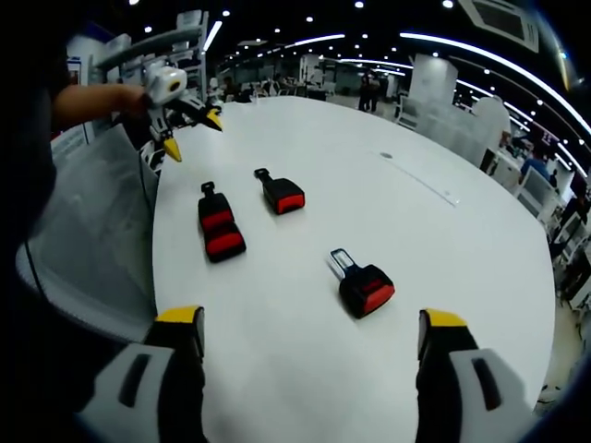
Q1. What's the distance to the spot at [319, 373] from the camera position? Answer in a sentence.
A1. The distance between the lens and the spot at [319, 373] is 14.0 centimetres.

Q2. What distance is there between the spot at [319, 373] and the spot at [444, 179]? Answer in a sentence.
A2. The real-world distance between the spot at [319, 373] and the spot at [444, 179] is approximately 59.2 centimetres.

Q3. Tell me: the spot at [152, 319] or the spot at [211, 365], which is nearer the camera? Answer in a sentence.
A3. Of the spot at [152, 319] and the spot at [211, 365], nearest the camera position is the spot at [211, 365].

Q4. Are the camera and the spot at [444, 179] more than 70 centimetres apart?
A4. No.

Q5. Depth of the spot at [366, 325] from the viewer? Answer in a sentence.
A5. From the lens, the spot at [366, 325] is about 17.8 centimetres away.

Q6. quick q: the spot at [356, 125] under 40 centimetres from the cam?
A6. No.

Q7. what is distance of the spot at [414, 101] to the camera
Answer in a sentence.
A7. The camera is separated from the spot at [414, 101] by 214.3 centimetres.

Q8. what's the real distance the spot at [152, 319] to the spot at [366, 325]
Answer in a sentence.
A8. A string stretched from the spot at [152, 319] to the spot at [366, 325] would measure 25.3 centimetres.

